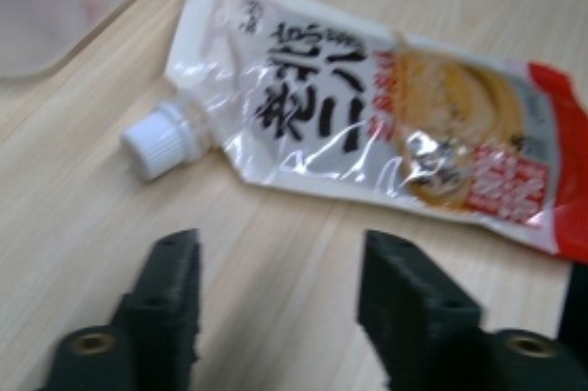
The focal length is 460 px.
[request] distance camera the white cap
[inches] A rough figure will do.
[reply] 6 inches.
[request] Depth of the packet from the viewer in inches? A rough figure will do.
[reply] 6 inches.
